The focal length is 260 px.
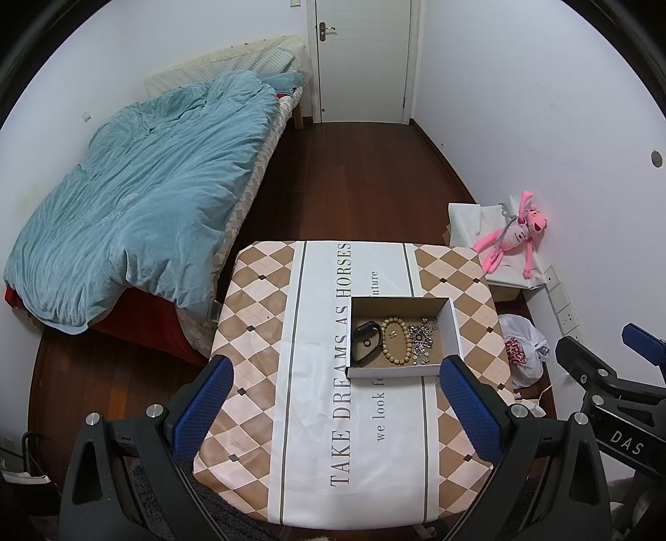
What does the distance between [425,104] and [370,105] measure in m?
0.54

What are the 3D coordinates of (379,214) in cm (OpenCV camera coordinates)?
(23.4, -35.7, 130.0)

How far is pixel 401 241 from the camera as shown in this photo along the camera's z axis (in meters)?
1.19

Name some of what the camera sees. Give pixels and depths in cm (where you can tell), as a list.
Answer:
- blue duvet (145, 199): 44.1 cm
- wooden bead bracelet (396, 341)
- checked cloth (258, 300): 49.4 cm
- shallow cardboard box (454, 328): 37.8 cm
- closed door (362, 62)
- black band (366, 343)

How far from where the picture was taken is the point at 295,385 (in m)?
0.40

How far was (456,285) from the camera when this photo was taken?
50.7cm

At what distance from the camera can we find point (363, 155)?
5.536ft

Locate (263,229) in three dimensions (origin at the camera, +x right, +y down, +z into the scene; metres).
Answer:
(-0.365, -0.272, 1.250)

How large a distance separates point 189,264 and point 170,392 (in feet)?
2.13

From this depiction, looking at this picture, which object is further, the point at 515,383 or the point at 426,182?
the point at 426,182

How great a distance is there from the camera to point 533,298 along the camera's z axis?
821 mm

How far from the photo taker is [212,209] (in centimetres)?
52.7

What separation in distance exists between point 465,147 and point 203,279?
1.54 metres

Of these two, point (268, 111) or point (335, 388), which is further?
point (268, 111)

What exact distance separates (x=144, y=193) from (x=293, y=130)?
182.0cm

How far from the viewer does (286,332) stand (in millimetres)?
455

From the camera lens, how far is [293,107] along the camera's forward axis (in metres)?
1.37

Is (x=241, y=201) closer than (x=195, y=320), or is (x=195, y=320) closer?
(x=195, y=320)
